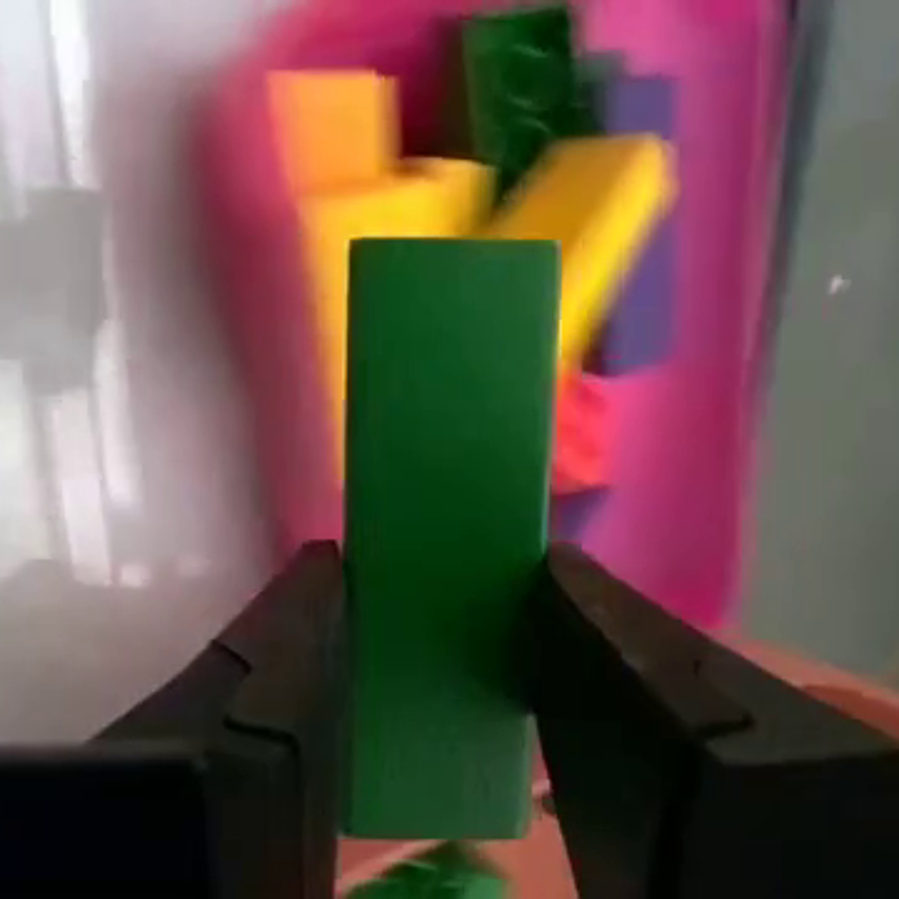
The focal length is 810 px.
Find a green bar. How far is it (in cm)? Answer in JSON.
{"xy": [450, 298], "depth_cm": 8.9}
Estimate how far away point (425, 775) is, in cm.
10.1
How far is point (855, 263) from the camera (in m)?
1.709
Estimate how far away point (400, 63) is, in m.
0.195
